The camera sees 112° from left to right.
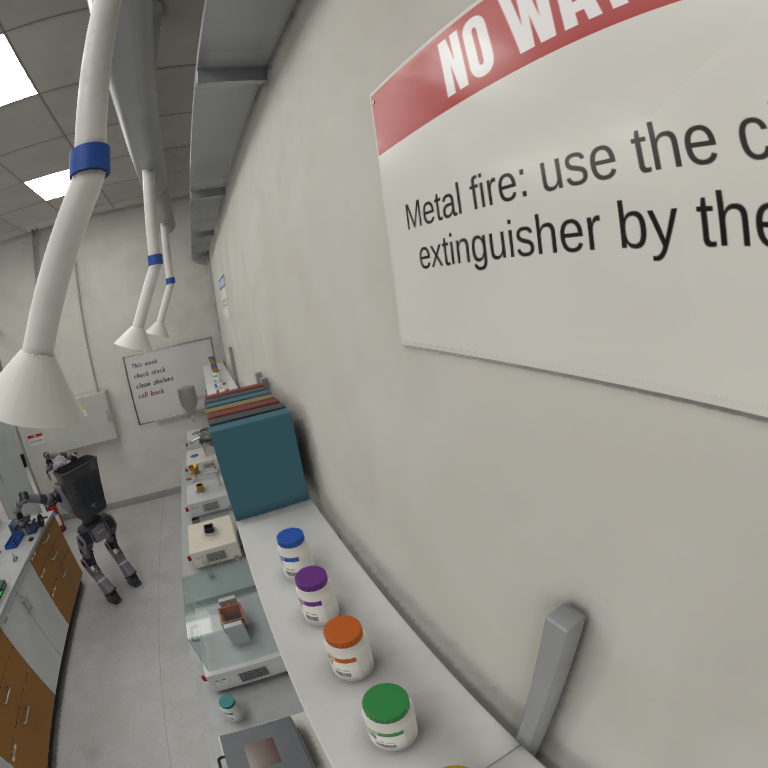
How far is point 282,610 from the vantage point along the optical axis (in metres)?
0.712

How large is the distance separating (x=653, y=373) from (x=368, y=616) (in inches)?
27.26

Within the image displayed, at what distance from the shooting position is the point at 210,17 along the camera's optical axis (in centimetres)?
54.0

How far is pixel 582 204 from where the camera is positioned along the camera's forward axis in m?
0.230

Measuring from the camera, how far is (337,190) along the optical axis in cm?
59.1

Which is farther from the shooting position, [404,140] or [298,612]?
[298,612]

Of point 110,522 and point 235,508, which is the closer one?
point 235,508

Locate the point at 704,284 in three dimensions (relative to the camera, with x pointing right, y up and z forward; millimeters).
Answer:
(184, 57, 169)

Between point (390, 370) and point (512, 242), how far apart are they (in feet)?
0.983

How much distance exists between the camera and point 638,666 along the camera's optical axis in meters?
0.241

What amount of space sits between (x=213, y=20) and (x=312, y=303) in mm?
735

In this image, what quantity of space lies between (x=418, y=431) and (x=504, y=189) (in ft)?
1.100

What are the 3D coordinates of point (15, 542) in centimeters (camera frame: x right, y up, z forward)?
(-304.2, -130.8, 204.0)

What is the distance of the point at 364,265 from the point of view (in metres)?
0.565

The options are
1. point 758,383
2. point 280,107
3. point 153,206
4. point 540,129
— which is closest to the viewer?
point 758,383

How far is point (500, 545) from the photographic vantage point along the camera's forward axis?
1.352 feet

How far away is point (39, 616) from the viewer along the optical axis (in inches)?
68.13

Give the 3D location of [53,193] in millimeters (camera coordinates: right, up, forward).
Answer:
(-3245, 1871, 2575)

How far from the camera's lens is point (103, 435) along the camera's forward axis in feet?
13.096

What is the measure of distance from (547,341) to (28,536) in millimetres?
3866

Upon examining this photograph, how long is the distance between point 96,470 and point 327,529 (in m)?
2.604

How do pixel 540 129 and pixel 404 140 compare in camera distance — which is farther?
pixel 404 140

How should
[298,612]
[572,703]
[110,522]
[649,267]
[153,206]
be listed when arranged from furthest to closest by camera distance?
[110,522] > [153,206] > [298,612] > [572,703] > [649,267]
